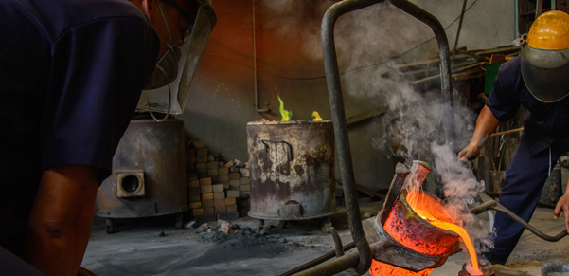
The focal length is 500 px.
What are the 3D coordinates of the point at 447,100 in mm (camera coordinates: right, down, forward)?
(642, -150, 1935)

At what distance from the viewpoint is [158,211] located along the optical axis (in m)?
5.65

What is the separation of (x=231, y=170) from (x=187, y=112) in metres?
1.00

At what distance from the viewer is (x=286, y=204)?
16.9 ft

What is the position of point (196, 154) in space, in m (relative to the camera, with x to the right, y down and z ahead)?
(-1.13, 0.21, 6.54)

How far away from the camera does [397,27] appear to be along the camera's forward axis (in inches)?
308

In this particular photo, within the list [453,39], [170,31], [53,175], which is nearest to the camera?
[53,175]

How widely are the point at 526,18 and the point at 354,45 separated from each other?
353cm

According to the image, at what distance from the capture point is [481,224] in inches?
159

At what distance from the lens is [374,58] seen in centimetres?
773

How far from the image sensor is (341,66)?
7.54 m

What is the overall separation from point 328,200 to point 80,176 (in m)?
4.41

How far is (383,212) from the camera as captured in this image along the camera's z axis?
185 centimetres

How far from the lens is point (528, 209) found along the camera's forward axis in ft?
11.2

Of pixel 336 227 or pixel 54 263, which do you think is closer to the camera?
pixel 54 263

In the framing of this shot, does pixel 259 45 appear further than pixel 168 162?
Yes

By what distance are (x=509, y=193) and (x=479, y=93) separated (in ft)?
13.9

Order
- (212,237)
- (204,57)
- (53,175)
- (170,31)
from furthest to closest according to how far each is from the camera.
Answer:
1. (204,57)
2. (212,237)
3. (170,31)
4. (53,175)

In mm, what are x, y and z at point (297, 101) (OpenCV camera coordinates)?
(200, -531, 7408)

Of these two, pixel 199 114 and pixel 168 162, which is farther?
pixel 199 114

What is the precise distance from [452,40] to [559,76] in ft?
18.9

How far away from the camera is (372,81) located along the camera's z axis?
7702 millimetres

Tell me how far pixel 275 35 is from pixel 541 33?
472 cm
